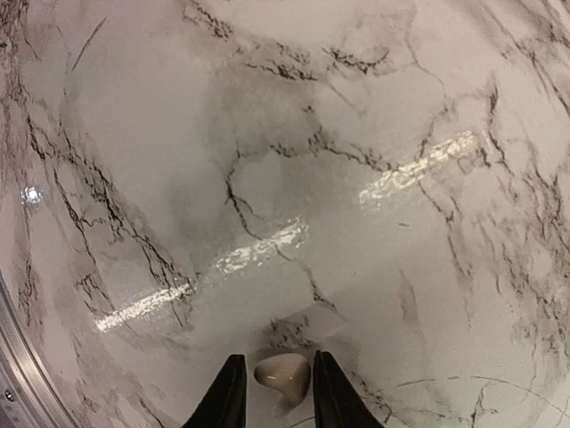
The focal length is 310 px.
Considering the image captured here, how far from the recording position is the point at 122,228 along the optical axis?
0.108 m

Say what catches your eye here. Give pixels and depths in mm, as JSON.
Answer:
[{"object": "earbud", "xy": [282, 374], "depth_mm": 85}]

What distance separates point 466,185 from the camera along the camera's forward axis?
0.087 m

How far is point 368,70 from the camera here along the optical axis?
9.0 cm

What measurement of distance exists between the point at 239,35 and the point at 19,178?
131 millimetres

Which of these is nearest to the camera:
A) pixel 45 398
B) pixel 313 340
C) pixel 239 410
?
pixel 239 410

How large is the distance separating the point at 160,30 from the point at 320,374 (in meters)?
0.135

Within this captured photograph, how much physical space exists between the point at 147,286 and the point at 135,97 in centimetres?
7.3

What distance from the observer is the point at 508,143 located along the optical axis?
8.3 cm

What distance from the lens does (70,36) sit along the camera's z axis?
0.110 metres

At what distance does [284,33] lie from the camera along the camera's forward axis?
0.094 metres

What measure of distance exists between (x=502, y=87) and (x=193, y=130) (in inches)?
4.35

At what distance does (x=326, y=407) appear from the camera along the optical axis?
0.237ft

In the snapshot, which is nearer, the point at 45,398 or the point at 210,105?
the point at 210,105

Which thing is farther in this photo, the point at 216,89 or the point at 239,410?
the point at 216,89

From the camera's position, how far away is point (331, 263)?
0.095m

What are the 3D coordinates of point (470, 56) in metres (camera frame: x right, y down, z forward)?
(0.067, -0.054, 0.083)

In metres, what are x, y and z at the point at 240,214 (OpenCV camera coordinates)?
(-0.012, 0.001, 0.100)
